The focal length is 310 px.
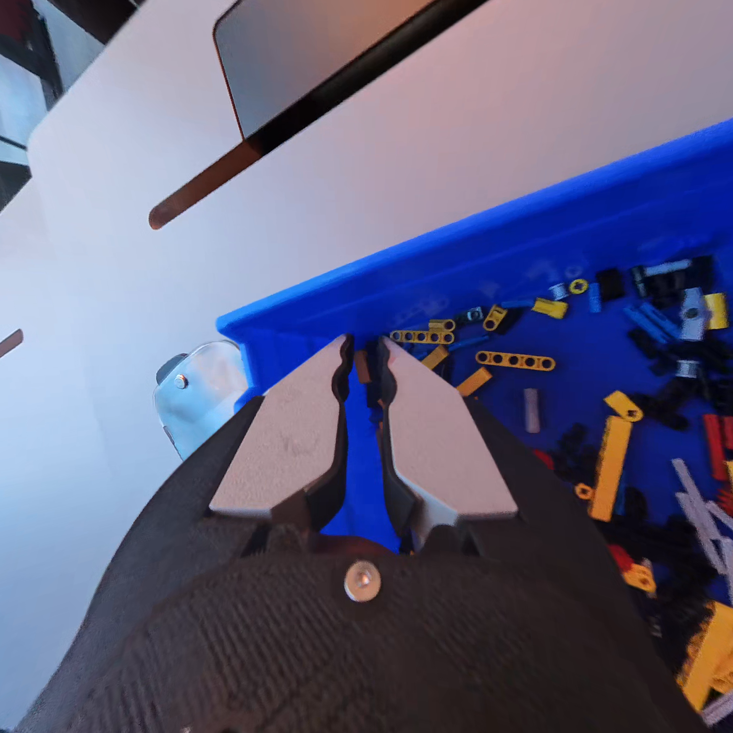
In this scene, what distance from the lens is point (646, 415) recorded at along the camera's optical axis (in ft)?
0.50

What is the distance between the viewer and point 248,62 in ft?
0.74

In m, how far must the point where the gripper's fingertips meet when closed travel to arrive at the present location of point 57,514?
0.51

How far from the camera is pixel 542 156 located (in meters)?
0.17

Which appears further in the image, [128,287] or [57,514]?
[57,514]

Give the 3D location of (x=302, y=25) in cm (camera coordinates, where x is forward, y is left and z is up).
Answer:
(20.9, 4.3, 23.2)

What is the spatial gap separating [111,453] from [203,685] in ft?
1.25

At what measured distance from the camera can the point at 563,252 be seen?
0.383ft

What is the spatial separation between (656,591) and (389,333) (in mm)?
193

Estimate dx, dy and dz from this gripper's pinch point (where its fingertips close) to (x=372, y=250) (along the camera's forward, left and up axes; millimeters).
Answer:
(51, -4, 62)

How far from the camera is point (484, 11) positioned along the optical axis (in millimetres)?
169

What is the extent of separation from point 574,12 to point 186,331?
0.32m

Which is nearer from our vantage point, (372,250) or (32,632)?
(372,250)

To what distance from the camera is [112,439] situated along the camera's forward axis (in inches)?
12.65

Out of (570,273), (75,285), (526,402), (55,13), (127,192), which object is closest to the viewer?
(570,273)

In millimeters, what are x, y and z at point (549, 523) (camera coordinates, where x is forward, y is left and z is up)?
(62, -37, -31)

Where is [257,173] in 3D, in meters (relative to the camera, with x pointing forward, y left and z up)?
(0.230, 0.081, 0.144)

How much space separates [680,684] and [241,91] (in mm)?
448

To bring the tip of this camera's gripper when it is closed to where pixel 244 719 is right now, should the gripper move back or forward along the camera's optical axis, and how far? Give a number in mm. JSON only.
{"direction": "back", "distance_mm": 115}

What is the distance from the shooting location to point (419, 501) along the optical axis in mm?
67

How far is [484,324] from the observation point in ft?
0.57

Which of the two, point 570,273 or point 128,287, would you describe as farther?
point 128,287

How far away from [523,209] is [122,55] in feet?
1.30

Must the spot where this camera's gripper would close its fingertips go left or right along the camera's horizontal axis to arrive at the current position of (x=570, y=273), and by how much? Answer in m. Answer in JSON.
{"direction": "right", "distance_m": 0.097}

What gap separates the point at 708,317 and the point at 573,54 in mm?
146

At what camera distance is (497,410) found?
0.590ft

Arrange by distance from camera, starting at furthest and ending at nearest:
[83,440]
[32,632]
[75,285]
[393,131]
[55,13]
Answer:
1. [55,13]
2. [32,632]
3. [83,440]
4. [75,285]
5. [393,131]
